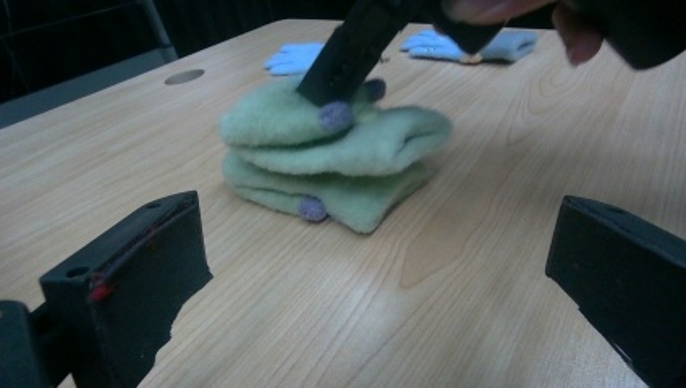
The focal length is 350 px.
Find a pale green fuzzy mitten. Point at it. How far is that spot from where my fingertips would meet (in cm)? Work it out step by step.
Where the fingertips would meet: at (372, 217), depth ≈ 11.4 cm
Pale green fuzzy mitten: at (353, 198), depth ≈ 18.0 cm
Forward = object depth - fingertip depth = 18.0 - 11.4 = 6.6 cm
Right of the fingertips ≈ -0.4 cm
Down from the fingertips ≈ -0.6 cm
Straight-line distance = √(forward² + right² + down²) = √(6.6² + (-0.4)² + (-0.6)²) = 6.6 cm
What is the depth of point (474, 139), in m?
0.236
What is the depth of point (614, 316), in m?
0.072
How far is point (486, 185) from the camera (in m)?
0.199
